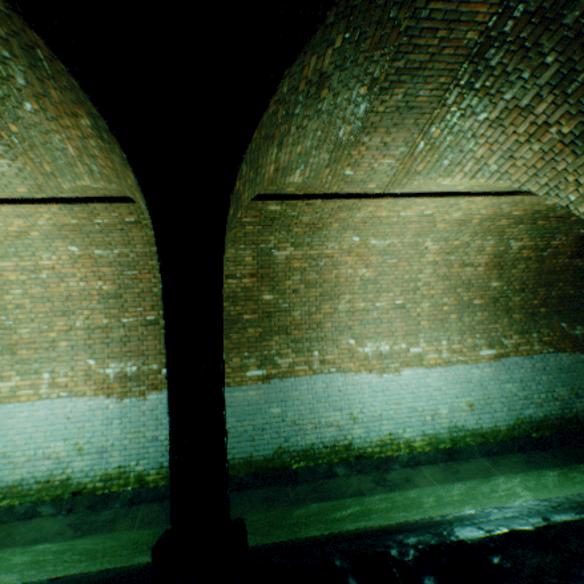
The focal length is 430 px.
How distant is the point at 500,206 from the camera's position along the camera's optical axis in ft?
24.9

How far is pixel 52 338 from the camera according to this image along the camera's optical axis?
7860 mm

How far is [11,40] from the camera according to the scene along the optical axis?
3.46 metres

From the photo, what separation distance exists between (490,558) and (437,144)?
477 cm

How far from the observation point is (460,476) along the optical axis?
301 inches

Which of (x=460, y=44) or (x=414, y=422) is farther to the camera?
(x=414, y=422)

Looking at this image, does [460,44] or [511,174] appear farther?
[511,174]

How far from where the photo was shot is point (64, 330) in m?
7.89

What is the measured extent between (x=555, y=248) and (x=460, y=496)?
5708 millimetres

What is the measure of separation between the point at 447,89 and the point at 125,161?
3.64 meters

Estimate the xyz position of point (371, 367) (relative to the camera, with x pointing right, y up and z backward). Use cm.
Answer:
(164, -155, -869)

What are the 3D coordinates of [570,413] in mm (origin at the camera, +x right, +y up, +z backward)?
(5924, -2579, -9006)

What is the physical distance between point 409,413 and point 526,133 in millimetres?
5558

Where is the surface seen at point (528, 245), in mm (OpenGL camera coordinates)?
(5029, 986, -8969)

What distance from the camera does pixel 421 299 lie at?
29.7 feet

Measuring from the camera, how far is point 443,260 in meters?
8.81

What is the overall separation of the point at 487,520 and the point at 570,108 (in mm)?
4229

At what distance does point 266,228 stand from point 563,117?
458 cm

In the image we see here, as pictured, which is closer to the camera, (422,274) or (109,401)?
(109,401)

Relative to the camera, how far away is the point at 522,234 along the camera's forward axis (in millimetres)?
8737

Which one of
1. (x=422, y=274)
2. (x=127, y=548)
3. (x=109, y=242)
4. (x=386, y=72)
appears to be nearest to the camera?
(x=386, y=72)

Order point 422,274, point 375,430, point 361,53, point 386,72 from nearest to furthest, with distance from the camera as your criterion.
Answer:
point 361,53 → point 386,72 → point 375,430 → point 422,274

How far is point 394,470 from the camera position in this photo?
7.91 m
